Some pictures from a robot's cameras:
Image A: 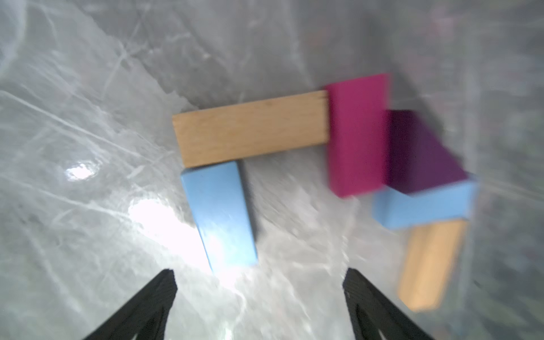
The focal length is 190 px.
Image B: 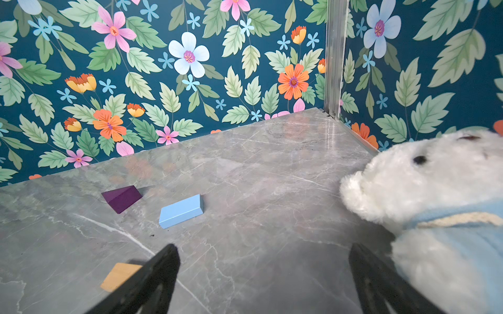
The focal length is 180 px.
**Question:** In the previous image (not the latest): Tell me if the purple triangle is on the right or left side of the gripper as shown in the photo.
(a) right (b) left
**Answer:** (a) right

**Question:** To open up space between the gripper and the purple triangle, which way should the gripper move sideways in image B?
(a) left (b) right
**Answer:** (b) right

